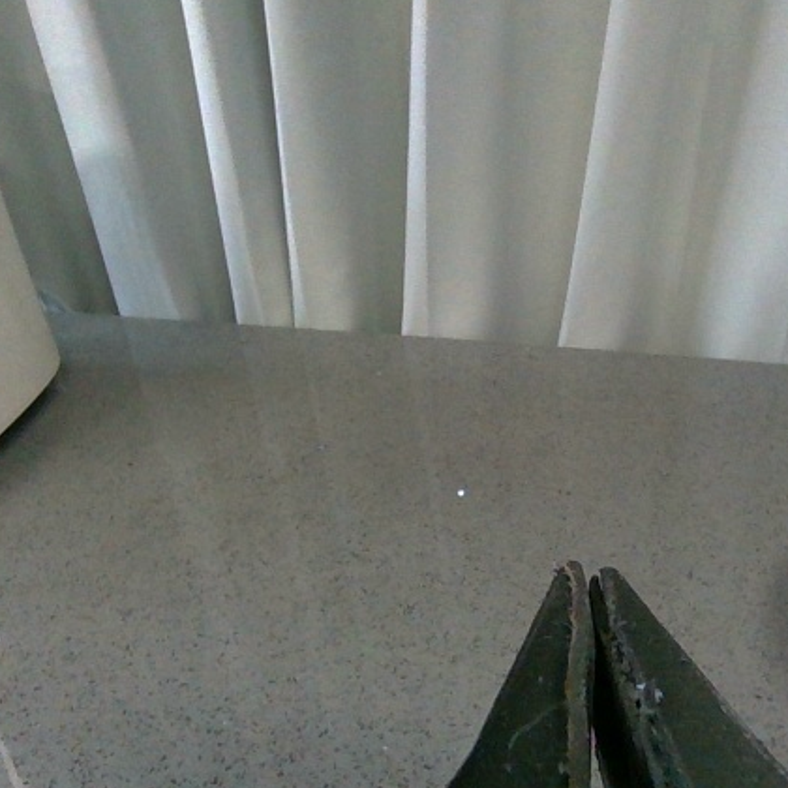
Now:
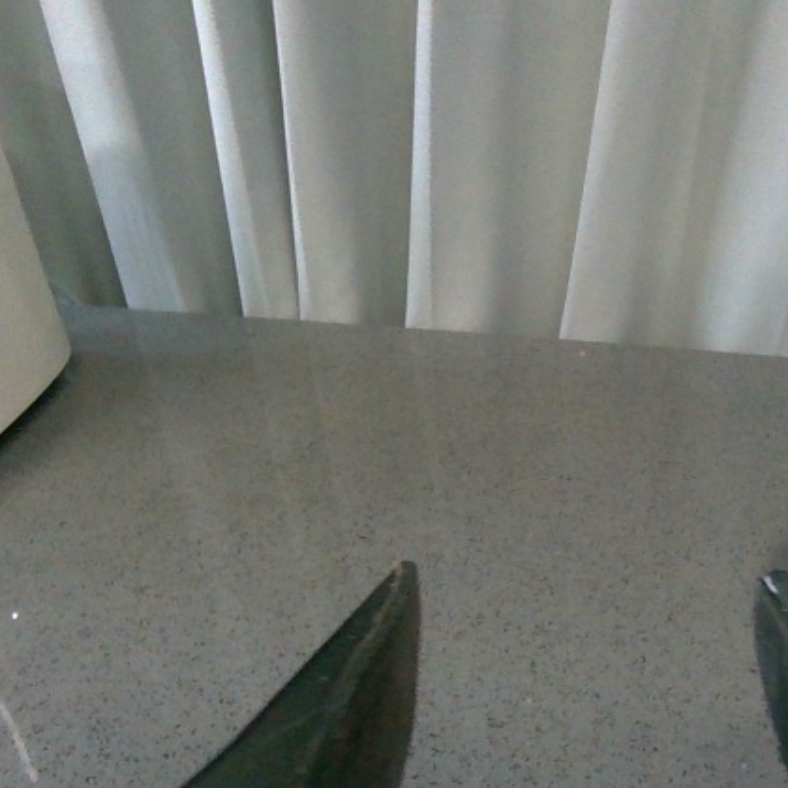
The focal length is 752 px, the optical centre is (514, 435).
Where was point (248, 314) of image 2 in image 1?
[242, 321]
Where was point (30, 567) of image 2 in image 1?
[15, 588]
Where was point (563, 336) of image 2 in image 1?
[562, 344]
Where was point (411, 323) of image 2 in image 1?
[408, 330]
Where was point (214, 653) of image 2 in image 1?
[203, 680]
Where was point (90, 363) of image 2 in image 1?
[80, 373]
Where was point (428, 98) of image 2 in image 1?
[424, 102]
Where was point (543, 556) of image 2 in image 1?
[542, 575]
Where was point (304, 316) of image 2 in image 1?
[299, 323]
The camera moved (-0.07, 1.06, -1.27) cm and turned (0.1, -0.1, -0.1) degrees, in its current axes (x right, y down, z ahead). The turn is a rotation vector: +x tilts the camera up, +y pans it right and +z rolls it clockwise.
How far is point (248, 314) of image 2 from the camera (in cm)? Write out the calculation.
Same point in image 1: (242, 321)
Lens distortion: small
Without the rotation = (242, 321) rotated by (-0.1, 0.1, 0.1) degrees = (244, 322)
Shift in y = 322 - 314 = 8 px, too small to triangulate
Depth by eye ~ 78.6 cm
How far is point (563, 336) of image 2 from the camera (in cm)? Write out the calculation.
Same point in image 1: (562, 344)
Lens distortion: small
Without the rotation = (562, 344) rotated by (-0.1, 0.1, 0.1) degrees = (563, 345)
Shift in y = 345 - 336 = 9 px, too small to triangulate
Depth by eye ~ 74.9 cm
